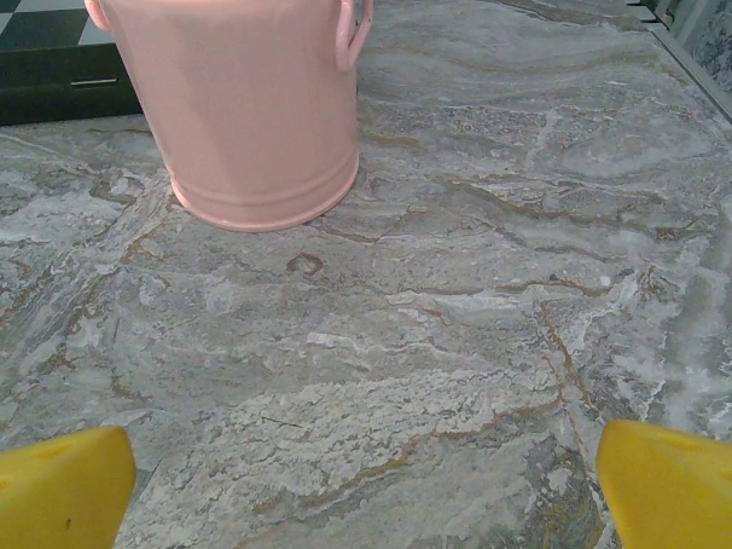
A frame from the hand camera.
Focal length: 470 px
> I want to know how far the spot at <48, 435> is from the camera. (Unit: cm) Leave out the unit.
15.4
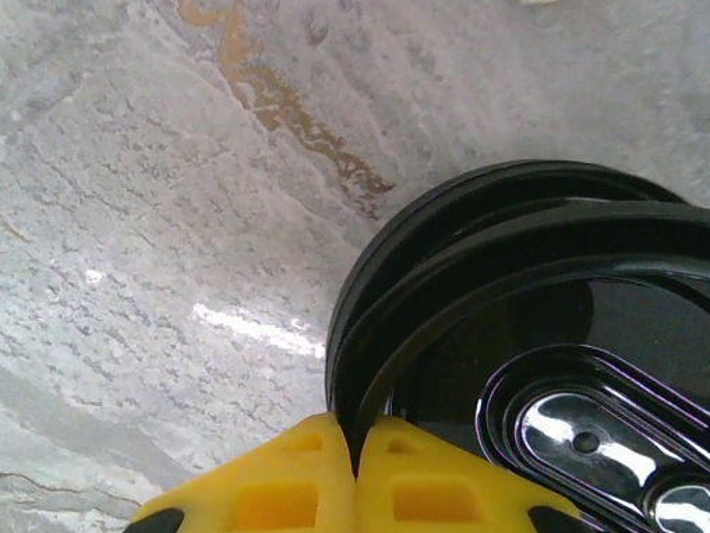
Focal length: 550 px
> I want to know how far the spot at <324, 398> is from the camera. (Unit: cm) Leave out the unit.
14.6
